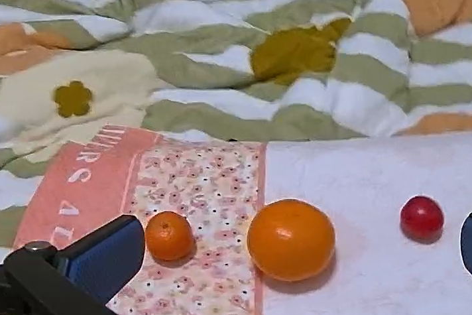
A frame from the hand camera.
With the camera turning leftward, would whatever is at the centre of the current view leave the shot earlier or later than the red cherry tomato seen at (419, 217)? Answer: Later.
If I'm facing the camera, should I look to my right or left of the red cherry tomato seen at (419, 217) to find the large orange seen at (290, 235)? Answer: Right.
